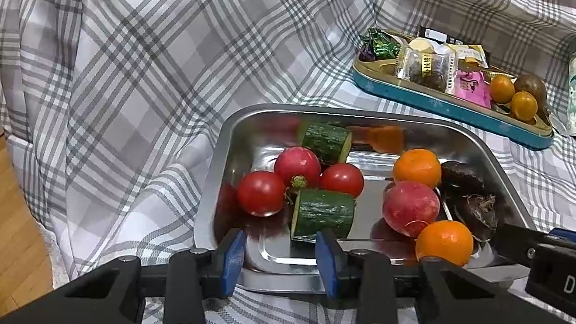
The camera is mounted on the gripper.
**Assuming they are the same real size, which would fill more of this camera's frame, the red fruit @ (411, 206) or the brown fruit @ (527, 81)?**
The red fruit

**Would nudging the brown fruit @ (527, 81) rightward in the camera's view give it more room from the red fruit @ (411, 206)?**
Yes

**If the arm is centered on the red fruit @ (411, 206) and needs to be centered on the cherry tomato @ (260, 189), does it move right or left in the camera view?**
Left

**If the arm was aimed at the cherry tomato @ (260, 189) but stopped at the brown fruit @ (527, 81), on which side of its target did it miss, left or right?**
Right

